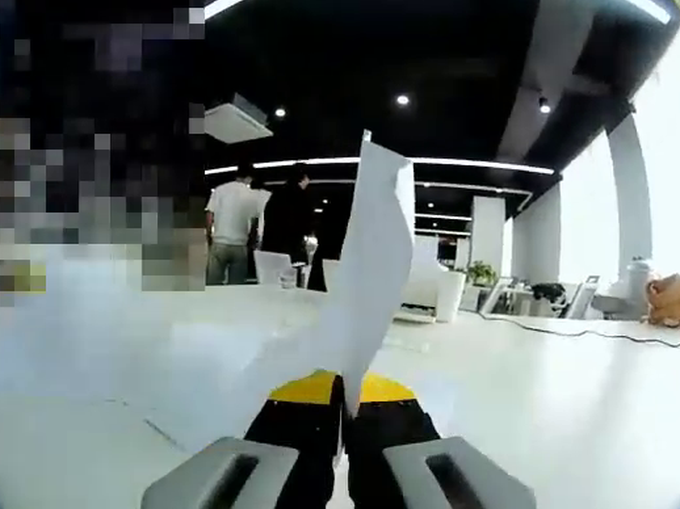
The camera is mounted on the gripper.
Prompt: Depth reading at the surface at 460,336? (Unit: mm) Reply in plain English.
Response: 570 millimetres or so.

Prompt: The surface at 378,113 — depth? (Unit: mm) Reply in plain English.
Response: Roughly 3173 millimetres.

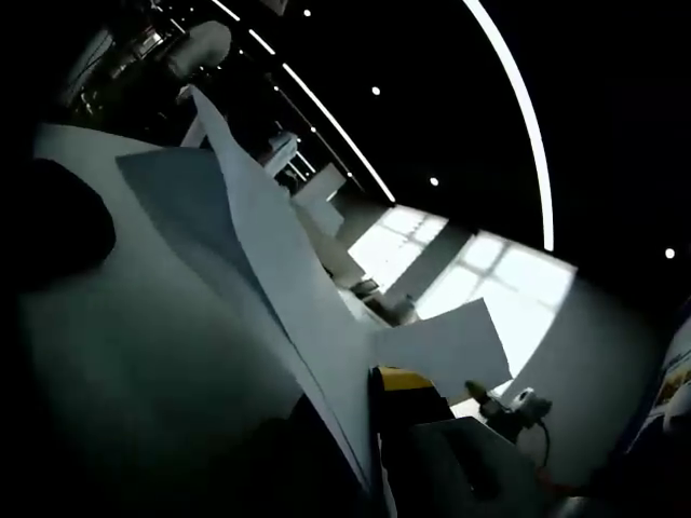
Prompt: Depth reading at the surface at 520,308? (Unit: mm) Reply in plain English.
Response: 2124 millimetres or so.

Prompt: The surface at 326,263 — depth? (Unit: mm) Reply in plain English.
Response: Roughly 938 millimetres.

